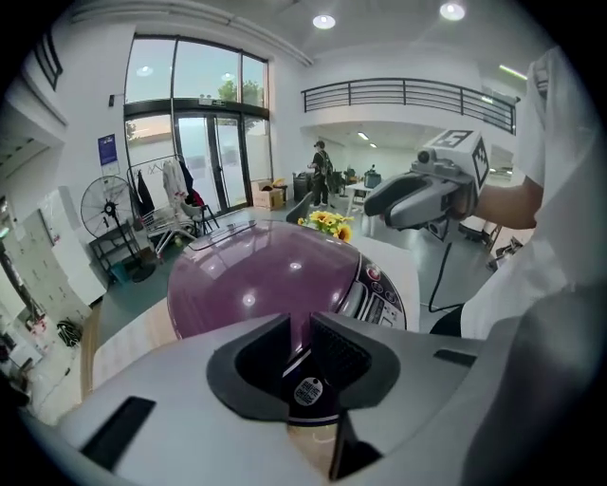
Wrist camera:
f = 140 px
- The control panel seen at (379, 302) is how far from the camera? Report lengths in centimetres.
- 13.7 cm.
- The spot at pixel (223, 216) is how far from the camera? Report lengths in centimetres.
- 329.4 cm.
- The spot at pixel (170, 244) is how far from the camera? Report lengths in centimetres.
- 210.7 cm.
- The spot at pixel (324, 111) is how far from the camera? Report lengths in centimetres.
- 346.4 cm.
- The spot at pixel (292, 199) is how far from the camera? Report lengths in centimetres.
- 440.4 cm.
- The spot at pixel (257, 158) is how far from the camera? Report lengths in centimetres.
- 359.1 cm.
